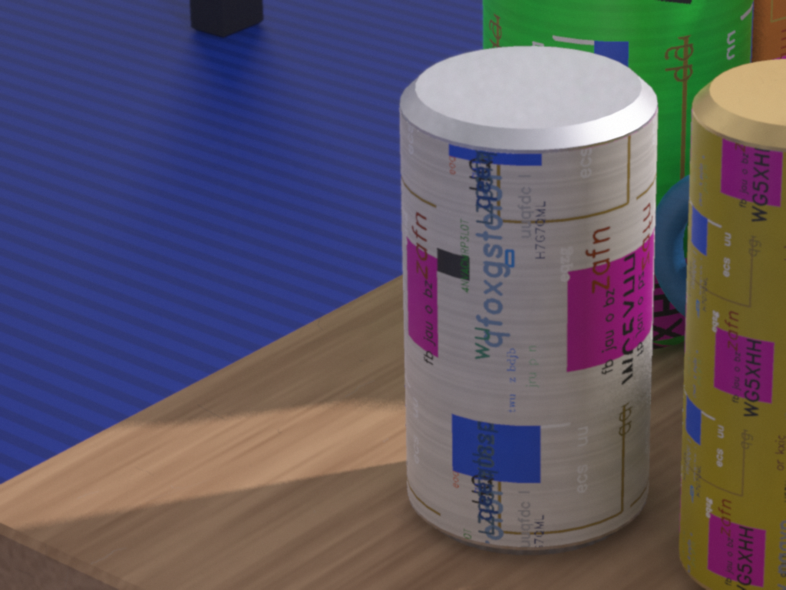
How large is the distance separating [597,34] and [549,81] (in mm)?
86

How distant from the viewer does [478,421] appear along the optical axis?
2.339 ft

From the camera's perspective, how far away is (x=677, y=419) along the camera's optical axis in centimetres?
79.9

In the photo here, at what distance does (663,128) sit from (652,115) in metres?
0.11

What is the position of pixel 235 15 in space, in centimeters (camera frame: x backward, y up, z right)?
(-301.2, 30.5, -17.3)

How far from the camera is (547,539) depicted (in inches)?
28.54

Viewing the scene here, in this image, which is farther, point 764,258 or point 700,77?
point 700,77

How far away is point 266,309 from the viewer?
7.865 ft

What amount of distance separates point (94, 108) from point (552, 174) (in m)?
2.19

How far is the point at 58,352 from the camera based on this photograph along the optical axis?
233.0 centimetres

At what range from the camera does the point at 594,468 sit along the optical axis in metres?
0.72

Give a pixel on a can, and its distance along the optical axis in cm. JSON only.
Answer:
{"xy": [528, 296], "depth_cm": 69.4}

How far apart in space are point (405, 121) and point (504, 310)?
0.05 m

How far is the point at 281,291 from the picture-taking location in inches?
95.63

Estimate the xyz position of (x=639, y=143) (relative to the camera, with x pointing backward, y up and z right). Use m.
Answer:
(-0.691, 0.038, 0.062)

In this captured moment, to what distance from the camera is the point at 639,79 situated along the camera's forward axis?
2.321ft

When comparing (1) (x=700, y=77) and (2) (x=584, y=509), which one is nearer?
(2) (x=584, y=509)

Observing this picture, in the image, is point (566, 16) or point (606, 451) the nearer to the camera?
point (606, 451)
